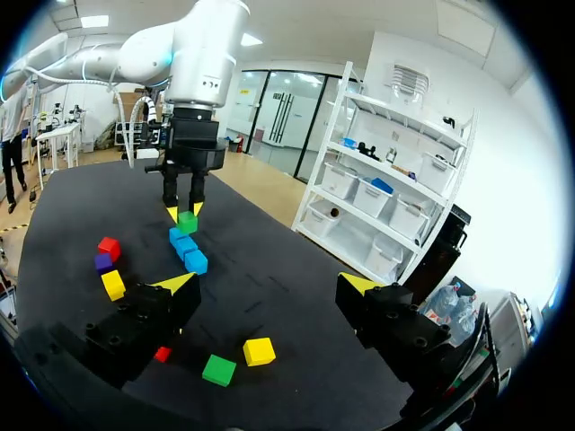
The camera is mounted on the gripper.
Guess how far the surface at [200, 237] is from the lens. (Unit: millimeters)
378 millimeters from the camera.

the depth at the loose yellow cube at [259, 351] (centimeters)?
That's 17.9 centimeters.

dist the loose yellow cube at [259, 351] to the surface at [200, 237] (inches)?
Close to 10.5 inches.

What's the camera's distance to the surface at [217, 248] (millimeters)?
Roughly 368 millimeters.

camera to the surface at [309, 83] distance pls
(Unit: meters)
Looks like 3.036 meters.

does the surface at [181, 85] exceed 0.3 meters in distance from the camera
no

